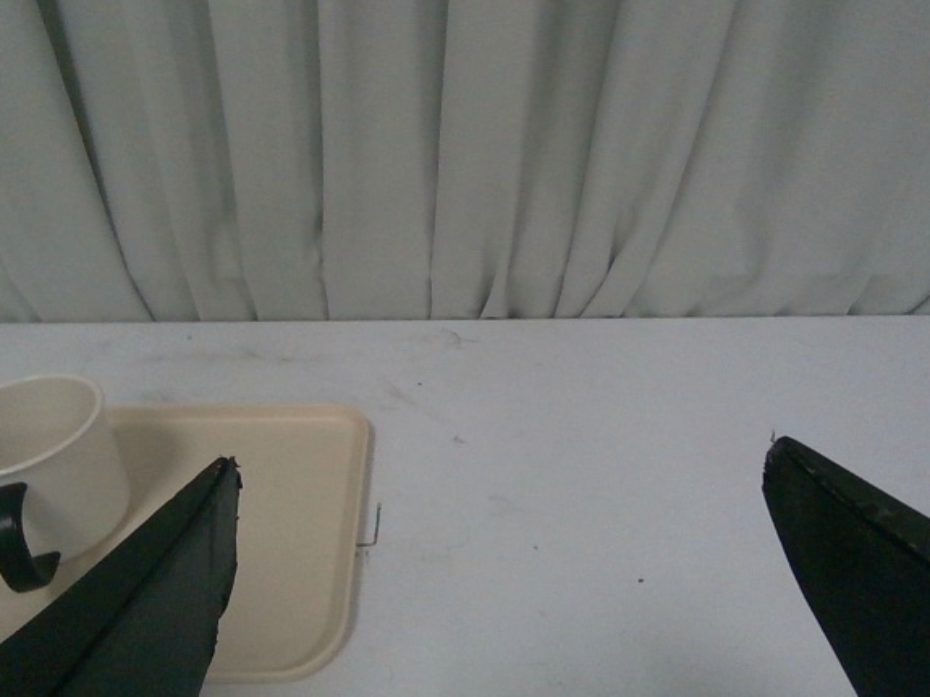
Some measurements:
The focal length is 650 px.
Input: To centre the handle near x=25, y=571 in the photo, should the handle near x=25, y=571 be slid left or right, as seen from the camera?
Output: right
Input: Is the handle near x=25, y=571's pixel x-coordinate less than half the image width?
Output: yes
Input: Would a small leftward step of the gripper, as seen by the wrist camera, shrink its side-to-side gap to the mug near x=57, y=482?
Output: yes
